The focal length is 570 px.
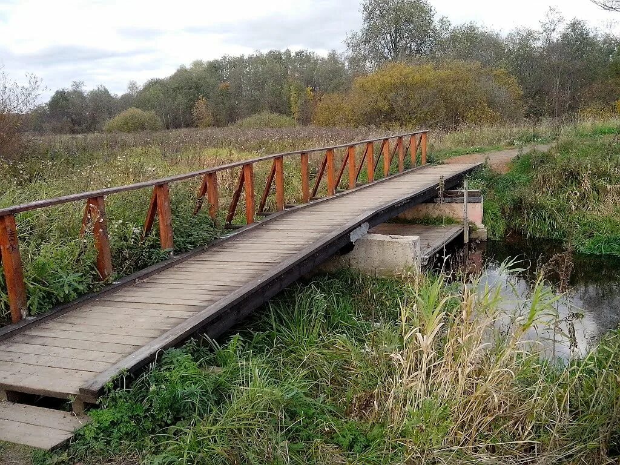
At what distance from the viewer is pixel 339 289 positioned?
7.02 metres

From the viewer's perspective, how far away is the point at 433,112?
918 inches

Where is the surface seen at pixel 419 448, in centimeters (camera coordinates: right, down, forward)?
(67, 133, 349)

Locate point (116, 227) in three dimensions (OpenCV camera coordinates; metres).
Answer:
(-2.05, -0.05, 6.02)

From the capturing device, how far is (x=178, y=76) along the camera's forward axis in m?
43.9

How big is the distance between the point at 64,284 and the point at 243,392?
7.09 ft

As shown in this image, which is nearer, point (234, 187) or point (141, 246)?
point (141, 246)

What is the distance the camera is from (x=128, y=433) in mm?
3223

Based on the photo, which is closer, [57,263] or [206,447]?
[206,447]

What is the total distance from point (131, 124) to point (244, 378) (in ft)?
87.1

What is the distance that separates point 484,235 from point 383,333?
8286 millimetres

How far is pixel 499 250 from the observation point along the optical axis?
12125 millimetres

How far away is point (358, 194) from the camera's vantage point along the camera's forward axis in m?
10.7

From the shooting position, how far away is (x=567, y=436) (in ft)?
12.1

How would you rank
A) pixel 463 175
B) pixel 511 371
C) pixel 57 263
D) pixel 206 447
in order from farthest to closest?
pixel 463 175 > pixel 57 263 > pixel 511 371 > pixel 206 447

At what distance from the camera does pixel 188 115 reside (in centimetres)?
3956

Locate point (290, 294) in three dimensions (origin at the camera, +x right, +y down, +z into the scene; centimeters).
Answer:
(-21, 69, 636)

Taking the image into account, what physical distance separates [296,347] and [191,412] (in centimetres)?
161

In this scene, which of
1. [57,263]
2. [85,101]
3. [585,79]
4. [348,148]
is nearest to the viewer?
[57,263]

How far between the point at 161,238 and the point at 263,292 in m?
1.56

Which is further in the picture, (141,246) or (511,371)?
(141,246)

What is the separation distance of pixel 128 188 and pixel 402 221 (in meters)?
7.98

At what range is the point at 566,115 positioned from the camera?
79.7 ft
